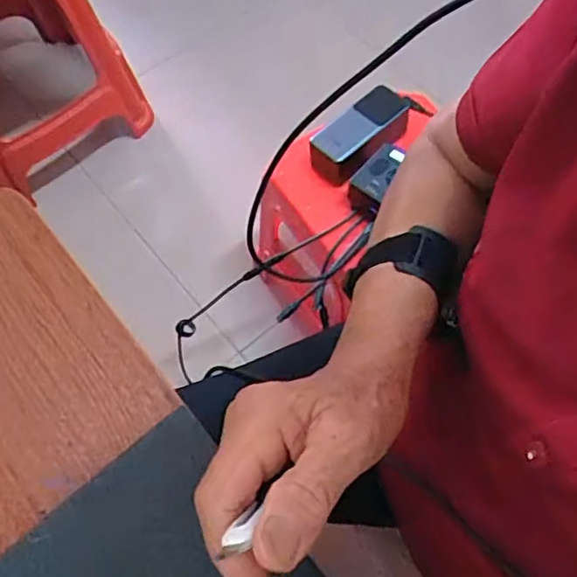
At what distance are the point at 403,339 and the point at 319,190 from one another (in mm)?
476

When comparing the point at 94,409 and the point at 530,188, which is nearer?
the point at 530,188

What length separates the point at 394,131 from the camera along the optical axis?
76.0 centimetres

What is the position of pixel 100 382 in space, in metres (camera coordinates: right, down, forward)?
(-0.120, 0.060, 0.394)

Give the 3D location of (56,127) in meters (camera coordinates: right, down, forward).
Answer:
(-0.375, -0.261, 0.991)

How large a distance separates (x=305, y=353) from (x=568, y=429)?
30.8cm

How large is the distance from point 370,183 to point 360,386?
459 millimetres

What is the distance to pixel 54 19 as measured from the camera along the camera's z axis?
1.213 metres

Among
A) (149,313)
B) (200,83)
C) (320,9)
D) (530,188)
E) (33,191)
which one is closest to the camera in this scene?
(530,188)

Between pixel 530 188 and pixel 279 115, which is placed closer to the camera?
pixel 530 188

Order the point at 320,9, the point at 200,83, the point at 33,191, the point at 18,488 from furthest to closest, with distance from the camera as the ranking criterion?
the point at 320,9 → the point at 200,83 → the point at 33,191 → the point at 18,488

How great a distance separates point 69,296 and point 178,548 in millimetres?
186

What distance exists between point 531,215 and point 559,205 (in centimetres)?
1.4

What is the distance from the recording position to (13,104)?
1.248 m

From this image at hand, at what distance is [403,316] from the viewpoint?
0.316m

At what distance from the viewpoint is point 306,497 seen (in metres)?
0.231

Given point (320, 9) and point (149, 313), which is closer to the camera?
point (149, 313)

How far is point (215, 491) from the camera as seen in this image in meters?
0.244

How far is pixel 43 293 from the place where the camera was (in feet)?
1.383

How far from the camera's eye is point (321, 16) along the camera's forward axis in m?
1.594

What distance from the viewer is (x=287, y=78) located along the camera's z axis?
1.581 meters

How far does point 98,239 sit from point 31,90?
0.455 meters

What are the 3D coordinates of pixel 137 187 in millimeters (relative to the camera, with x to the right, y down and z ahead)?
(-274, -184, 1113)
